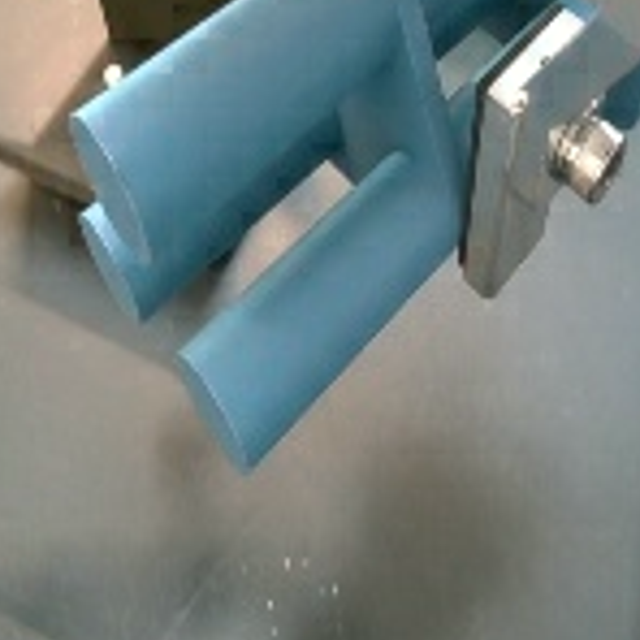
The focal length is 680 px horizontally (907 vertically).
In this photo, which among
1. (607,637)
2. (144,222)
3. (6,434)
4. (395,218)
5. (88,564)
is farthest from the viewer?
(6,434)

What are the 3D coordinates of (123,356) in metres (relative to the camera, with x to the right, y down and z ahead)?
(-0.086, 0.012, 0.305)

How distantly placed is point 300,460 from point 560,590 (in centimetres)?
10.8

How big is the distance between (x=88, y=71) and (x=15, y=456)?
17.1cm

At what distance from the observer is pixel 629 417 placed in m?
0.280

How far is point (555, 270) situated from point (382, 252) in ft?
0.727

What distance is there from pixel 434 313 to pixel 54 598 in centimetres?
17.8

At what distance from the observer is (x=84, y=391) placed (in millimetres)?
299

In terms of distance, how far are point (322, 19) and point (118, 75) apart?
288 millimetres

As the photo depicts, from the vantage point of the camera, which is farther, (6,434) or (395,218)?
(6,434)

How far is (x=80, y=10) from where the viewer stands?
41.2cm

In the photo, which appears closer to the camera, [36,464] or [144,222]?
[144,222]

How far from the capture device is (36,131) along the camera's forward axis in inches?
14.51

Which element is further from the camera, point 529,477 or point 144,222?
point 529,477

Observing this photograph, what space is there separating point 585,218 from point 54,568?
26.5 centimetres

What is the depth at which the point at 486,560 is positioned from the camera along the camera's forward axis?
0.258 meters

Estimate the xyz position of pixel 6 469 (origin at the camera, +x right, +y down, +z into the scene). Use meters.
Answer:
(-0.127, 0.045, 0.285)

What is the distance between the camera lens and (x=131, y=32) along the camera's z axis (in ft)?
1.231

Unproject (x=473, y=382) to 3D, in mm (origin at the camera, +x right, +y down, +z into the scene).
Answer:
(67, 20, 291)

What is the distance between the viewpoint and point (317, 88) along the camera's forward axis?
0.358 ft

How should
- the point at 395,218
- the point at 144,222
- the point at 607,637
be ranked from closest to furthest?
the point at 144,222
the point at 395,218
the point at 607,637

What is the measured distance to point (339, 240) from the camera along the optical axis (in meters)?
0.117

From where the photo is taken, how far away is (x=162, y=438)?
28.7 centimetres
